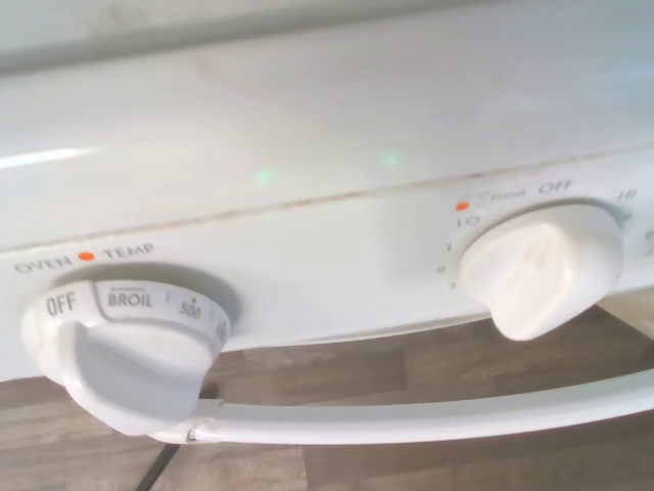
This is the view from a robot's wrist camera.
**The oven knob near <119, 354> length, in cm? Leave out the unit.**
5

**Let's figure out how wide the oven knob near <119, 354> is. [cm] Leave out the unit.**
4

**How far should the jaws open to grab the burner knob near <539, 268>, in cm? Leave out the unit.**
5

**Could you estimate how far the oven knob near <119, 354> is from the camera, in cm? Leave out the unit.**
17

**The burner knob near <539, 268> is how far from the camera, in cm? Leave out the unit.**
18

